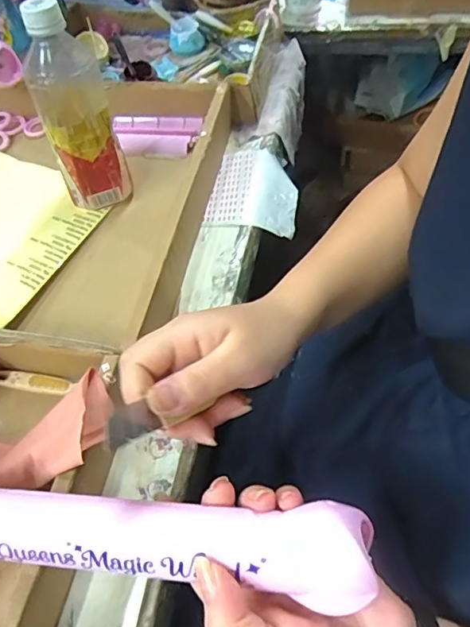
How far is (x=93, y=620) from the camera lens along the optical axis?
0.32m

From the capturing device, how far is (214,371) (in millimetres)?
261

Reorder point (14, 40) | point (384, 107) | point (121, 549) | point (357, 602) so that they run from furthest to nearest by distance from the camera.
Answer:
1. point (384, 107)
2. point (14, 40)
3. point (121, 549)
4. point (357, 602)

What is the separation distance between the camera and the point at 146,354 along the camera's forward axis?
10.32 inches

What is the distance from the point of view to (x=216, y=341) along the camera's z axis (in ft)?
0.89

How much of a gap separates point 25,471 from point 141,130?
0.41 meters

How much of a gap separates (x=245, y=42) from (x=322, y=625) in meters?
0.64

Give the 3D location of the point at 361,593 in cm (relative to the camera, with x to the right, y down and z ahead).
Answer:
(5.6, 12.5, 22.4)

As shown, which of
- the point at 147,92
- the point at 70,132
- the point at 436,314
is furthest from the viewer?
the point at 147,92

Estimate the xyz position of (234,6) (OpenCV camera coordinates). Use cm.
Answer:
(-0.1, -40.3, 65.5)

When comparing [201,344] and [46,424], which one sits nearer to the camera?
[201,344]

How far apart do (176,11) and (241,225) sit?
1.230 ft

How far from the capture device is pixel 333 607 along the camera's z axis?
228mm

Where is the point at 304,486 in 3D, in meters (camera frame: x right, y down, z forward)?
(0.058, 0.143, 0.413)

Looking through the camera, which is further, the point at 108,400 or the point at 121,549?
the point at 108,400

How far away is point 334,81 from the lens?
3.053 ft

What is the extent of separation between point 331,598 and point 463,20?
0.71m

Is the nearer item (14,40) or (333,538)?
(333,538)

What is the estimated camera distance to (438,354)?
28.7cm

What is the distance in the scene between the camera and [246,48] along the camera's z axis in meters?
0.64

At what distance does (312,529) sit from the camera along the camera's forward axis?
237 millimetres

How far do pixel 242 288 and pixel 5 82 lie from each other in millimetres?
378

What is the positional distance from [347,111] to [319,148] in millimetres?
109
